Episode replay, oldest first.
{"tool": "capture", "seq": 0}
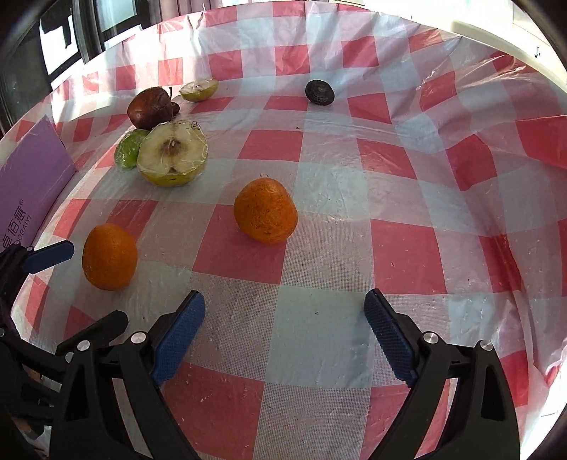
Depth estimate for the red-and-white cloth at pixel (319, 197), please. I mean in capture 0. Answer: 161 millimetres.
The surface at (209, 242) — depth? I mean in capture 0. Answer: 142 millimetres.
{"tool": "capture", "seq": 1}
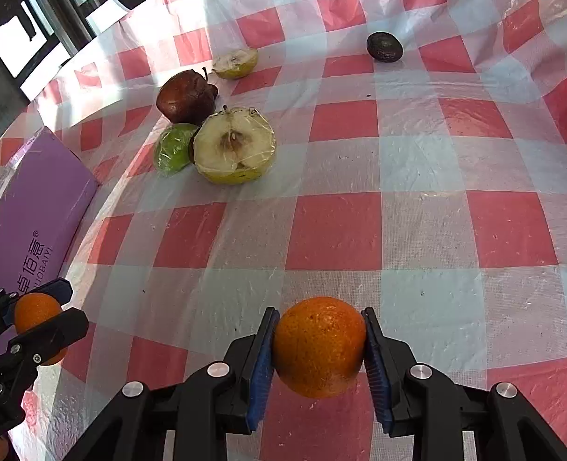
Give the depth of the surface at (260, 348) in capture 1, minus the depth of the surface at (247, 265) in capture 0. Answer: -41 millimetres.
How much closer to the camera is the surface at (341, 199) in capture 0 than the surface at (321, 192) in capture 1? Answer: 35 millimetres.
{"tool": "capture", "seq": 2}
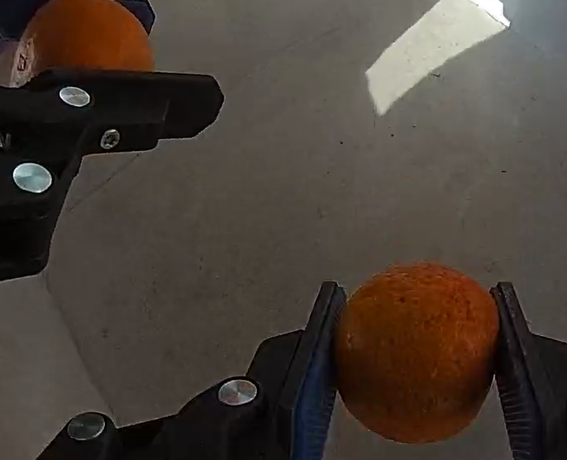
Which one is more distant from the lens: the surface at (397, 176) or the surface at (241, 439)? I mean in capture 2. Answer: The surface at (397, 176).
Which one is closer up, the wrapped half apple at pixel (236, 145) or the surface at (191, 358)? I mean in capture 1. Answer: The surface at (191, 358).
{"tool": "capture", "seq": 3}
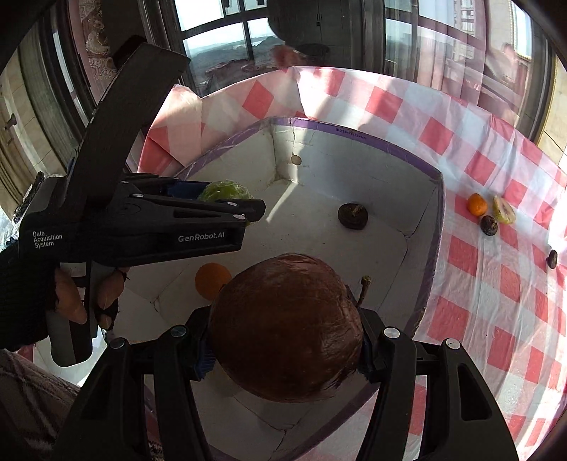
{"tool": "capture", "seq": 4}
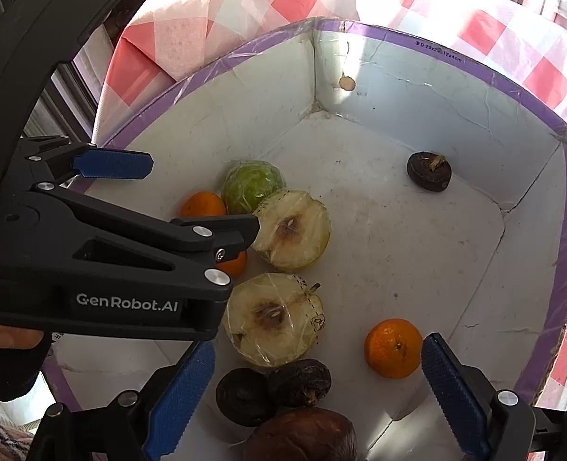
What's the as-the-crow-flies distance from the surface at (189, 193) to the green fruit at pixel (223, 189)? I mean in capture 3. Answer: 36 millimetres.
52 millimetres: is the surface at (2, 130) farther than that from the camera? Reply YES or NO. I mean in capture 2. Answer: YES.
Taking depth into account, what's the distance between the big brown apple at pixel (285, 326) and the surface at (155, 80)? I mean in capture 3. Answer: 112 millimetres.
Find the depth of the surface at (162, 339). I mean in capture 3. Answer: 69 millimetres.
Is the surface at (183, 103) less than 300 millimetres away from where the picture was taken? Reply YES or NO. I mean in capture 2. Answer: YES.
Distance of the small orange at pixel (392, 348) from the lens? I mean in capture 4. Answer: 152 millimetres.
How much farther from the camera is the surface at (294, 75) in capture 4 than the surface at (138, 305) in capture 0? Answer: 144 millimetres.
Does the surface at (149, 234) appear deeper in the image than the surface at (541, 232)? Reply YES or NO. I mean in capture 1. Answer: YES.
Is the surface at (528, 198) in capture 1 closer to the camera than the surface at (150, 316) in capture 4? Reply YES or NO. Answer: NO.
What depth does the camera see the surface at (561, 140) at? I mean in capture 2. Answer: 223 millimetres.
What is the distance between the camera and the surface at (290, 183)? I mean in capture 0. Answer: 170 millimetres.
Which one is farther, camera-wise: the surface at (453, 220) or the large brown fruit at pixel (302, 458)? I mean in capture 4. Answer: The surface at (453, 220).
